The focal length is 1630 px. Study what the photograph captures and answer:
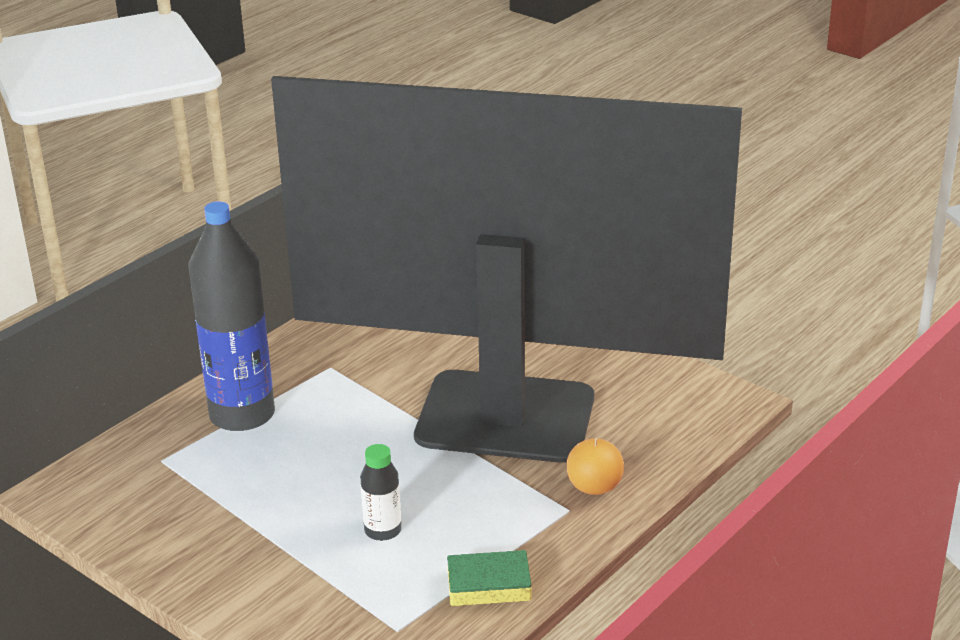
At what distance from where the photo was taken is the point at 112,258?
370.6 cm

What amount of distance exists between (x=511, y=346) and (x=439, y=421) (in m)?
0.158

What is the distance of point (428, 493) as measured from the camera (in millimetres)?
2022

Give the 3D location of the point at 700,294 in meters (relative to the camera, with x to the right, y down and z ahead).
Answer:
(0.268, -0.031, 1.985)

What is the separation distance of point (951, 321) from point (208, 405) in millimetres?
946

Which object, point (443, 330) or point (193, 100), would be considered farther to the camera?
point (193, 100)

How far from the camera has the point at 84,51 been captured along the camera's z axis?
3.546m

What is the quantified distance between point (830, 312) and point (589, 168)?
65.56 inches

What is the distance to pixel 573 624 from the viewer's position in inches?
105.87

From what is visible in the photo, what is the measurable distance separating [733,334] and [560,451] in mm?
1399

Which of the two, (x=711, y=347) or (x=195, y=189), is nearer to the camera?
(x=711, y=347)

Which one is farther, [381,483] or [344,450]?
[344,450]

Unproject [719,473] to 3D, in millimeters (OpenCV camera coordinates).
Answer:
(305, 195, 2073)

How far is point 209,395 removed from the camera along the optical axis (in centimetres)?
212.6

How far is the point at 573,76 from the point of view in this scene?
4474 mm

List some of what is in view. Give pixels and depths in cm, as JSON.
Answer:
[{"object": "bottle", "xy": [380, 494], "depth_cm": 191.1}, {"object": "monitor", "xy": [509, 236], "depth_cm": 199.3}]

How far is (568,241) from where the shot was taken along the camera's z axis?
77.98 inches

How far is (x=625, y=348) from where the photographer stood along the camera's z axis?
2049 mm
